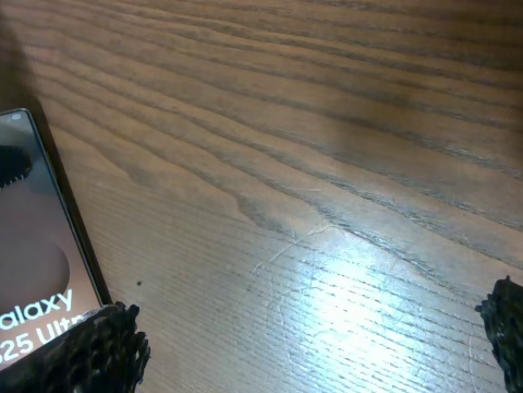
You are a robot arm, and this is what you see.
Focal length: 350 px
[request] does the gripper need to shift left to line up with the phone at pixel (28, 282)
(yes/no)
[reply] yes
[request] What's the approach-axis offset to the phone at pixel (28, 282) from the fingertips?
[reply] 0.114 m
